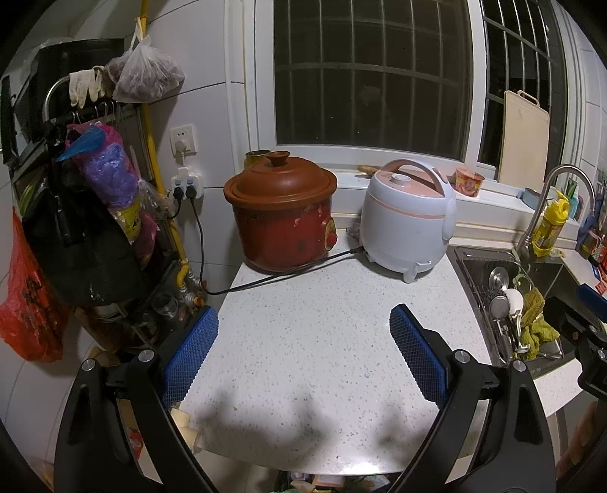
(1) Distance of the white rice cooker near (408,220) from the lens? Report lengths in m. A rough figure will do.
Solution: The camera is 0.39 m from the white rice cooker near (408,220).
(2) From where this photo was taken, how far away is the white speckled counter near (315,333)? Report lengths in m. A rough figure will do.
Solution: It's 0.38 m away.
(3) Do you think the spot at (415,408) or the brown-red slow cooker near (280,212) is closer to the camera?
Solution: Closer: the spot at (415,408)
